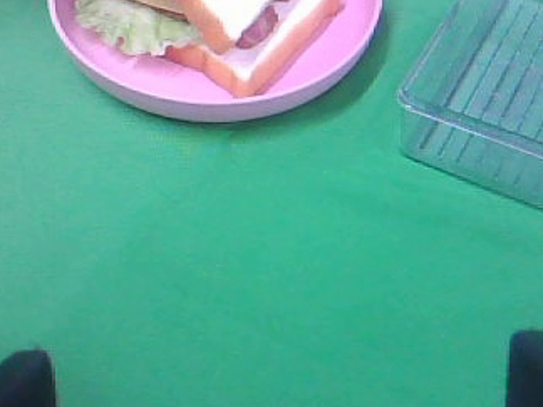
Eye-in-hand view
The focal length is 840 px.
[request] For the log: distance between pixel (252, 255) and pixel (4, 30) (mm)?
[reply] roughly 228 millimeters
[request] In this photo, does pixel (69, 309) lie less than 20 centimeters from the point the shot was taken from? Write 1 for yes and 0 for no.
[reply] 0
